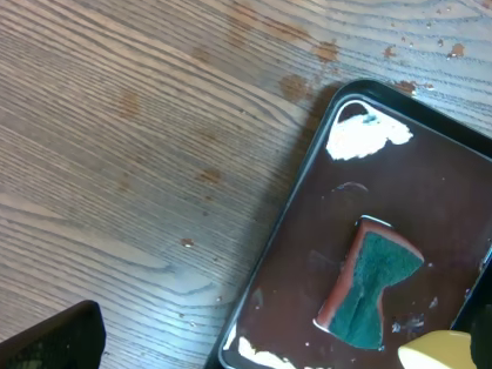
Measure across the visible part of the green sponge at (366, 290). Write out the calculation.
Physical size ≈ 9.5 cm
Endpoints: (342, 340), (395, 233)
Size in the image = √((395 − 342)² + (340 − 233)²) = 119 px
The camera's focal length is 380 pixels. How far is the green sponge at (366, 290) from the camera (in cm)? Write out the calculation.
Distance from the camera = focal length × physical size / size in the image = 380 × 9.5 / 119 = 30.3 cm
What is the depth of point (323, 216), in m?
0.310
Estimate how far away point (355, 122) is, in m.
0.298
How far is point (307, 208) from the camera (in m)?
0.309
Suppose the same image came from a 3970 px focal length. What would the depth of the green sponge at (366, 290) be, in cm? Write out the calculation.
Distance from the camera = focal length × physical size / size in the image = 3970 × 9.5 / 119 = 316.9 cm
